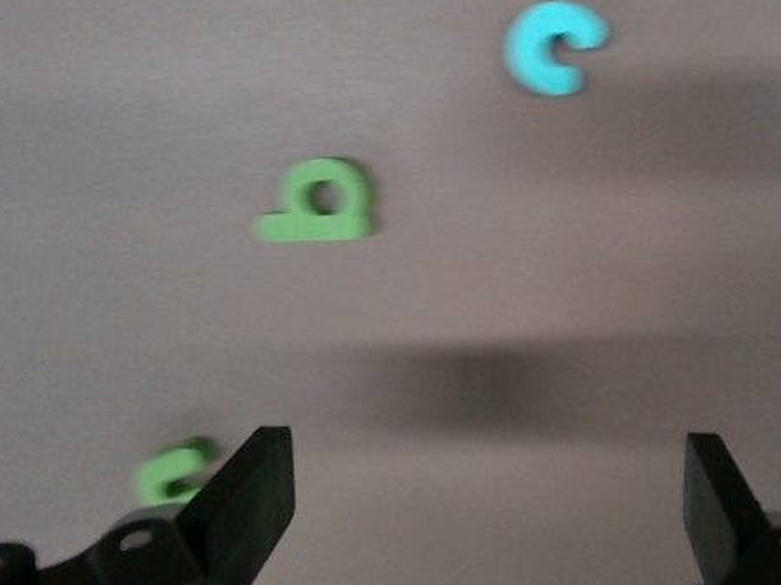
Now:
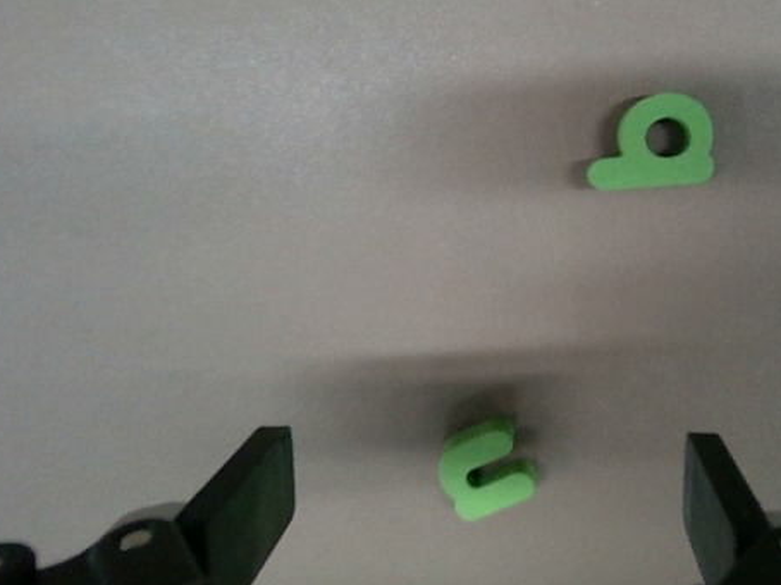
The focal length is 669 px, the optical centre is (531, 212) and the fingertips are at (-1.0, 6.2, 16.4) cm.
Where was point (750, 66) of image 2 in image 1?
[400, 138]
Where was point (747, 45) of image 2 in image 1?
[397, 118]
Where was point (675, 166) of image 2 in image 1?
[333, 223]
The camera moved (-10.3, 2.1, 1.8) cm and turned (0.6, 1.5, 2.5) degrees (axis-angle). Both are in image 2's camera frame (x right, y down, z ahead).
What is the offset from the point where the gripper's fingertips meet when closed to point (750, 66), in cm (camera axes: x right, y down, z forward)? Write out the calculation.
Same point in image 1: (400, 138)
Lens distortion: small
With the camera's turn undone = (400, 138) rotated by (-0.6, -1.5, -2.5) degrees = (379, 151)
Shift in x = 379 − 750 = -371 px
Pixels from centre = 379 − 531 = -152 px
Depth = (focal length × move right − pixels from centre × move ahead) / shift = (669 × (-10.3) − (-152) × 1.8) / (-371) = (-6890.7 − (-273.6)) / (-371) = -6617.1 / (-371) = 17.8 cm
Right of the camera = (x − centre x) × depth / focal length = (750 − 531) × 17.8 / 669 = 5.8 cm
Down from the camera = (y − centre y) × depth / focal length = (66 − 212) × 17.8 / 669 = -3.9 cm
Offset = (right, down, depth) − fingertips = (5.8, -3.9, 17.8) − (-1.0, 6.2, 16.4) = (6.8, -10.1, 1.4) cm
If I closed now, would that point be between the fingertips? no
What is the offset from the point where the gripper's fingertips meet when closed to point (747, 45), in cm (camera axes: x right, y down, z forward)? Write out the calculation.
Same point in image 1: (397, 118)
Lens distortion: small
With the camera's turn undone = (397, 118) rotated by (-0.6, -1.5, -2.5) degrees = (375, 131)
Shift in x = 375 − 747 = -372 px
Pixels from centre = 375 − 531 = -156 px
Depth = (focal length × move right − pixels from centre × move ahead) / shift = (669 × (-10.3) − (-156) × 1.8) / (-372) = (-6890.7 − (-280.8)) / (-372) = -6609.9 / (-372) = 17.8 cm
Right of the camera = (x − centre x) × depth / focal length = (747 − 531) × 17.8 / 669 = 5.7 cm
Down from the camera = (y − centre y) × depth / focal length = (45 − 212) × 17.8 / 669 = -4.4 cm
Offset = (right, down, depth) − fingertips = (5.7, -4.4, 17.8) − (-1.0, 6.2, 16.4) = (6.7, -10.6, 1.4) cm
If I closed now, would that point be between the fingertips? no
